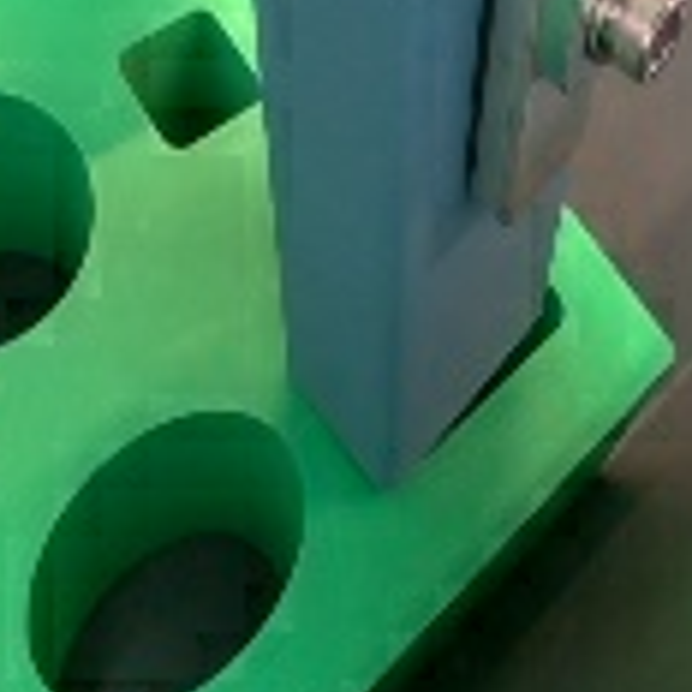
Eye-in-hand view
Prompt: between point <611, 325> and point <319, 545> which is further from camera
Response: Point <611, 325> is further.

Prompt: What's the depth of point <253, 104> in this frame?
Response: 23.4 centimeters or so.

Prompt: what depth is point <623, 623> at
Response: It's 16.3 centimeters away.

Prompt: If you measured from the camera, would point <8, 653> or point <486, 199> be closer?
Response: That's point <486, 199>.

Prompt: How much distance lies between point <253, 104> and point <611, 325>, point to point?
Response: Around 9.6 centimeters.

